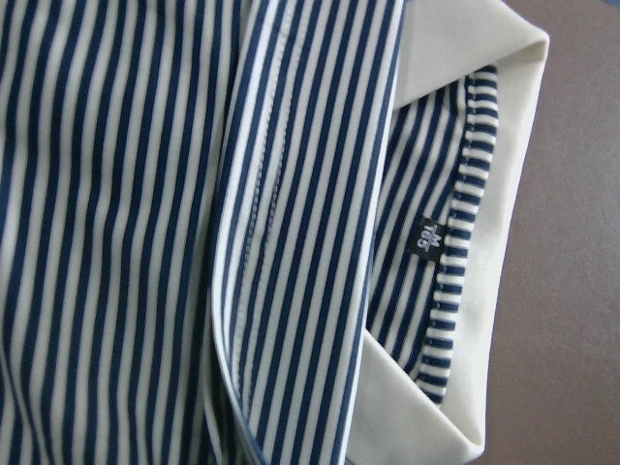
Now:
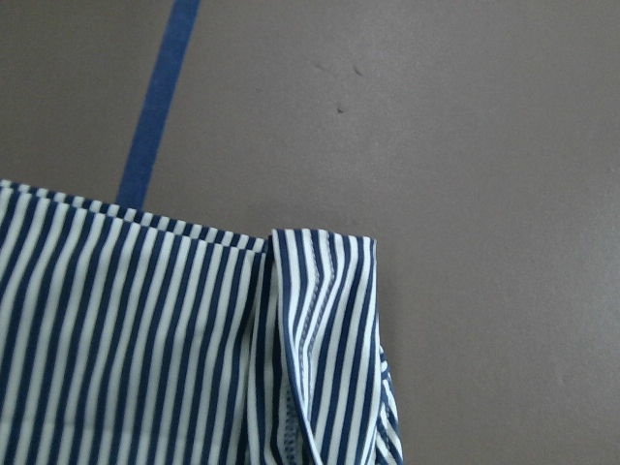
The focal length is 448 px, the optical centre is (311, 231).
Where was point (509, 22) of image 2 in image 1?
out of view
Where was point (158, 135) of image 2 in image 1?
out of view
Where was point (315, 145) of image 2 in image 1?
out of view
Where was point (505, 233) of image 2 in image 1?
out of view
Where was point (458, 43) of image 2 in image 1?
out of view
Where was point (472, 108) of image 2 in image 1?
out of view
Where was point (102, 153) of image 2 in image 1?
out of view
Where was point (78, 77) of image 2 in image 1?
out of view
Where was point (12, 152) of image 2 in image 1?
out of view
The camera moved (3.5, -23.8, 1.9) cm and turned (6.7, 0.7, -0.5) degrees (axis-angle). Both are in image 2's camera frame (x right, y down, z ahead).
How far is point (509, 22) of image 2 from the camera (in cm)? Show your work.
In image 1: out of view, so can't triangulate
Depth by eye ≈ 23.4 cm
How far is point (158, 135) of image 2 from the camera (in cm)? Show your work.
In image 1: out of view, so can't triangulate
Depth by eye ≈ 17.5 cm
